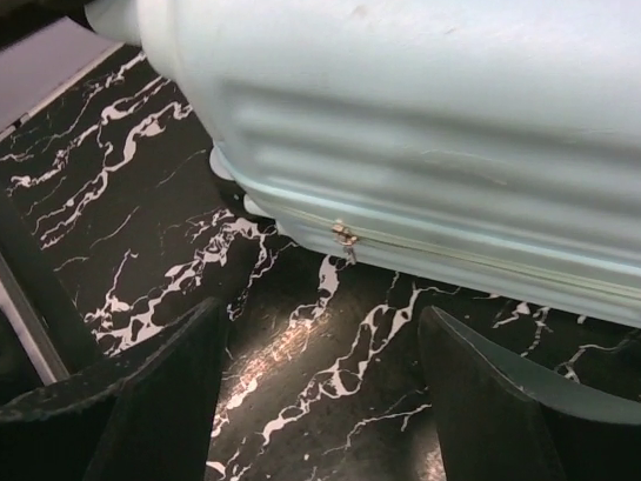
Prompt: How far is the point at (334, 468) beyond the point at (418, 238) as seen from the camera? A rough figure will do.
Response: about 9 centimetres

Prompt: How far is the point at (588, 365) beyond the point at (178, 360) as seen from the camera? A rough figure will do.
Response: about 20 centimetres

Prompt: distance the point at (588, 365) and the point at (334, 468)
A rough figure will do.
Response: about 19 centimetres

Prompt: Work out how far the point at (298, 460) is from the camera's viewpoint. A rough figure will do.
Response: about 31 centimetres

Prompt: Is it the case that the point at (235, 436) lies farther from the camera than the point at (578, 114)?
Response: yes

